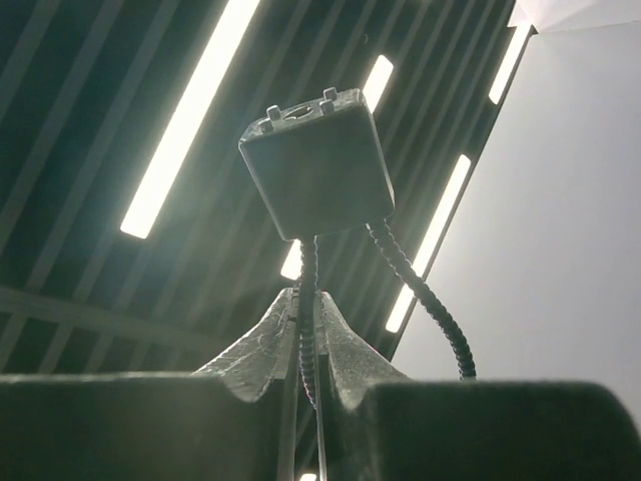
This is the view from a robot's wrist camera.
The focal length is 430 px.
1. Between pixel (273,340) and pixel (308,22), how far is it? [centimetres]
245 cm
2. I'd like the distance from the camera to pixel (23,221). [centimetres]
170 cm
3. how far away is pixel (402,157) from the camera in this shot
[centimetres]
287 cm
